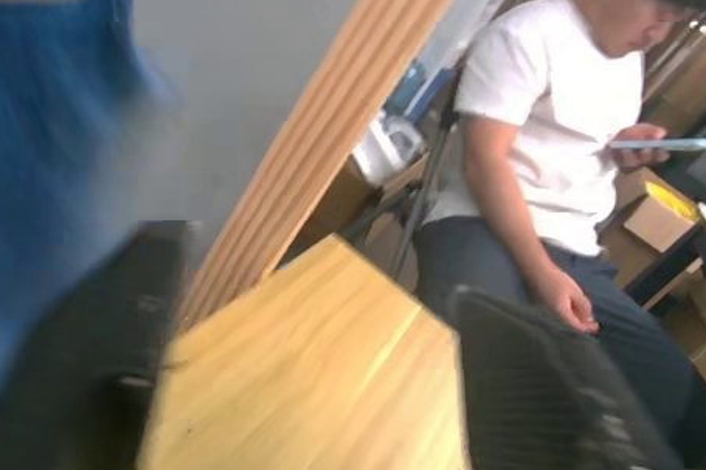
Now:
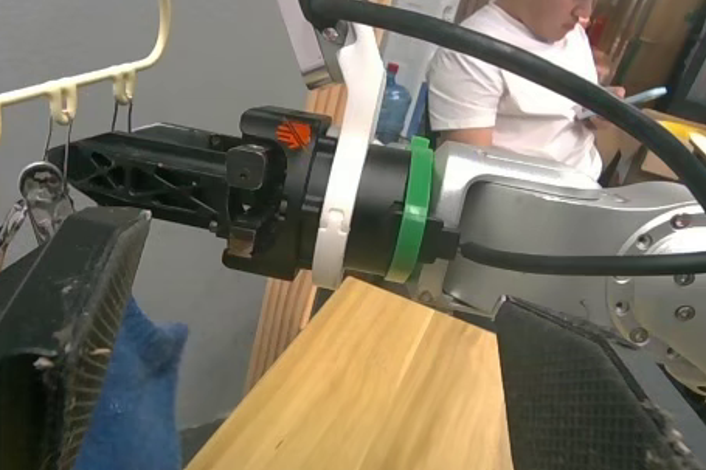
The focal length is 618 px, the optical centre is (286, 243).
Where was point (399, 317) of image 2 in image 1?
[379, 303]
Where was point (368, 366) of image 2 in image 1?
[329, 355]
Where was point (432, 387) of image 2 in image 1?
[402, 403]
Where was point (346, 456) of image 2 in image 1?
[275, 466]
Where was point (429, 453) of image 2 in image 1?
out of view
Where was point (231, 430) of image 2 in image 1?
hidden
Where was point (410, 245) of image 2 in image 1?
moved
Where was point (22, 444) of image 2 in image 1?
on the gripper
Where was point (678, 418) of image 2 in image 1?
on the gripper
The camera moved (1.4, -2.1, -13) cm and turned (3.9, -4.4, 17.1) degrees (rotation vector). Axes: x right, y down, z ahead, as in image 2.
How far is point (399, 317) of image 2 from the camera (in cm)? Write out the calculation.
Same point in image 1: (379, 303)
Lens distortion: small
Corrected for the turn = (379, 303) rotated by (-3.9, 4.4, -17.1) degrees = (449, 309)
Shift in x = 449 - 399 = 50 px
Pixels from centre = 449 - 286 = 163 px
Depth = (focal length · move right - pixels from centre · move ahead) / shift = (618 · 1.4 - 163 · (-13)) / 50 = (865.2 - (-2119)) / 50 = 2984.2 / 50 = 59.7 cm
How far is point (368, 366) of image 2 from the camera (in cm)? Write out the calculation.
Same point in image 1: (329, 355)
Lens distortion: small
Corrected for the turn = (329, 355) rotated by (-3.9, 4.4, -17.1) degrees = (416, 375)
Shift in x = 416 - 368 = 48 px
Pixels from centre = 416 - 286 = 130 px
Depth = (focal length · move right - pixels from centre · move ahead) / shift = (618 · 1.4 - 130 · (-13)) / 48 = (865.2 - (-1690)) / 48 = 2555.2 / 48 = 53.2 cm
